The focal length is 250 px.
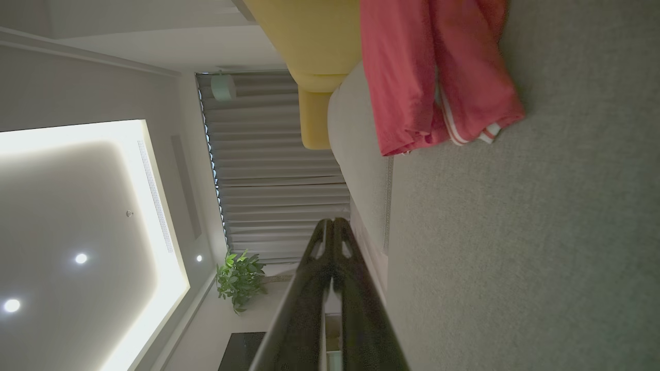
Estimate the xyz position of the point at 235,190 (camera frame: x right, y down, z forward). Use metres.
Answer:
(-1.424, -0.227, 3.796)

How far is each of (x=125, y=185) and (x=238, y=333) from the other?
1.983 metres

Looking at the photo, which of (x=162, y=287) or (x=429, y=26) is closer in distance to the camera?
(x=429, y=26)

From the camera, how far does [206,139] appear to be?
3.478m

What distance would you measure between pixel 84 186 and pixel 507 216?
9.479ft

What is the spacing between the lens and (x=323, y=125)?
8.794 ft

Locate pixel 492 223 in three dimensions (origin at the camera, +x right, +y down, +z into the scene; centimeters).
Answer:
(10.4, 1.1, 16.2)

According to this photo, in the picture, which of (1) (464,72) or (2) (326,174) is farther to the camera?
(2) (326,174)

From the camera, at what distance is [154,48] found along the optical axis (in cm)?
190.0

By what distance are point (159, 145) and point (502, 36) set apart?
350.1 centimetres

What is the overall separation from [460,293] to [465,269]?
0.074ft

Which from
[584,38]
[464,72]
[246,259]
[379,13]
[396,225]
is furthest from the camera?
[246,259]

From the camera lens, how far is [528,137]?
0.132 metres

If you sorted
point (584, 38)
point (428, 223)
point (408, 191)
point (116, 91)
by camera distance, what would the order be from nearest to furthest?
point (584, 38) < point (428, 223) < point (408, 191) < point (116, 91)

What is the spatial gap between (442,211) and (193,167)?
3.985 metres

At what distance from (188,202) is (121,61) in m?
1.835

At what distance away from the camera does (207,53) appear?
85.82 inches

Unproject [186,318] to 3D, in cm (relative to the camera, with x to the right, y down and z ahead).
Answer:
(-181.4, 141.4, 315.3)

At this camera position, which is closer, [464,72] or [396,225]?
[464,72]

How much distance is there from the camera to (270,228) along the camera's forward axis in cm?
405.2

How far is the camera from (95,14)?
1.420 m

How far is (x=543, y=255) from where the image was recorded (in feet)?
0.416

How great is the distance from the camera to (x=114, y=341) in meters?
2.296
